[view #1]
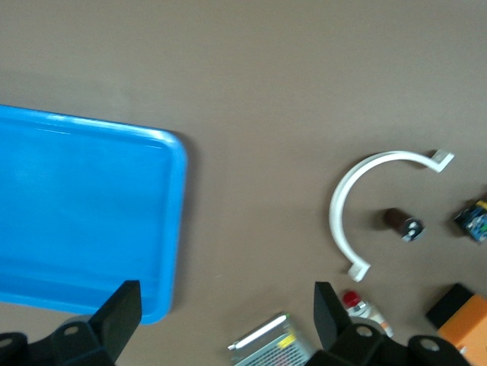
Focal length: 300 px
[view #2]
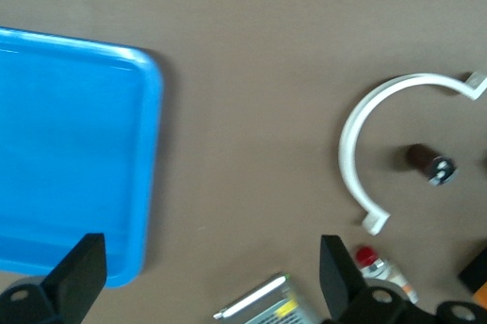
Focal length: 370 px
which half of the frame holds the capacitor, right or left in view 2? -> Right
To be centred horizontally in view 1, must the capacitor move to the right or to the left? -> Left
